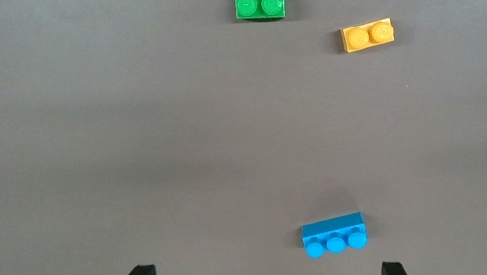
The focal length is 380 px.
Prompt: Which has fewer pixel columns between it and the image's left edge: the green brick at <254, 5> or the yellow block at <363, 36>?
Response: the green brick

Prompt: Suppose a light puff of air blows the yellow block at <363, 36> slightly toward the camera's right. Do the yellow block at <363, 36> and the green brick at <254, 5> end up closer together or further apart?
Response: further apart

